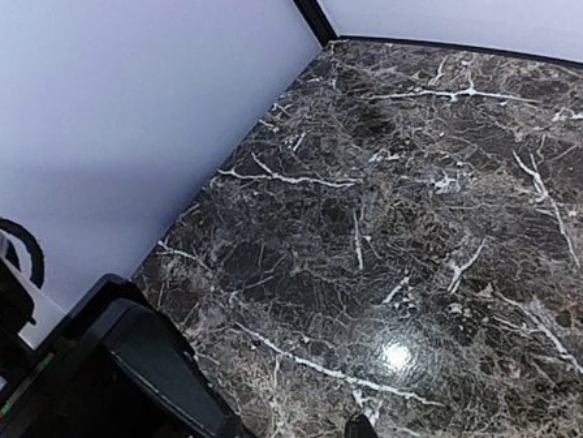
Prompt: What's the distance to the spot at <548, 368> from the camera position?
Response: ~0.338 metres

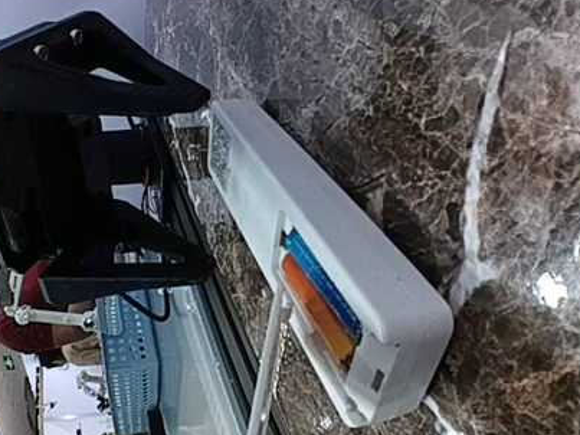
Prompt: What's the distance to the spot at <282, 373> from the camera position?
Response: ~0.214 metres

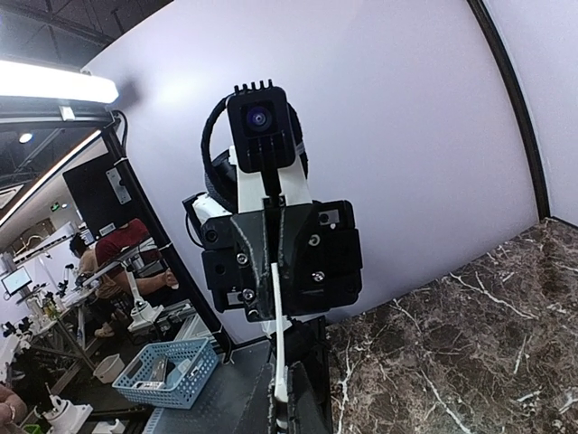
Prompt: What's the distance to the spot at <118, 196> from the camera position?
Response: ~0.830 metres

